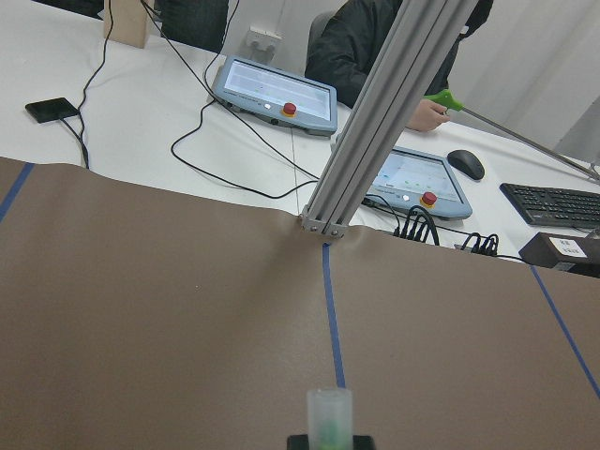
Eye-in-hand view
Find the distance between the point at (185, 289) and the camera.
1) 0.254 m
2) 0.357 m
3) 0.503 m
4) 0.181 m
3
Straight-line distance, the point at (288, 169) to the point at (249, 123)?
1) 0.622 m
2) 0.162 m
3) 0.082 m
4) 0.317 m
2
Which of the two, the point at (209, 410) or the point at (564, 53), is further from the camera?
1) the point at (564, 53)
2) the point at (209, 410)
1
